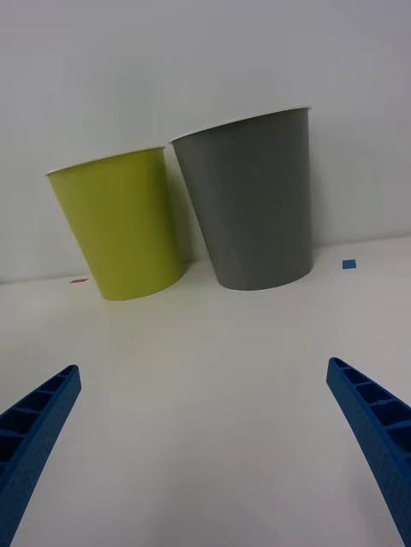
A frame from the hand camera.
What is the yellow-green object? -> A tapered cup
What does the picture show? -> A yellow-green cup and a dark gray cup stand on a white surface, with two blue gripper fingers in the foreground.
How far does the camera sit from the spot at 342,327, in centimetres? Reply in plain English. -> The z-distance from the camera to the spot at 342,327 is 35.1 centimeters.
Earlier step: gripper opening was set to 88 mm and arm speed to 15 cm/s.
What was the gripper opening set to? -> The gripper opening was set to 88 mm.
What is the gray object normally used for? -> It is normally used for holding drinks.
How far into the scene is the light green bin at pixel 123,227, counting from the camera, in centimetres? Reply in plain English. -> The light green bin at pixel 123,227 has a depth from the camera of 52.7 centimeters.
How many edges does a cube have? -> Twelve edges
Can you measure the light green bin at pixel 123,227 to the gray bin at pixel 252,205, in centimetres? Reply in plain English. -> The distance separating the light green bin at pixel 123,227 and the gray bin at pixel 252,205 is roughly 20.9 centimeters.
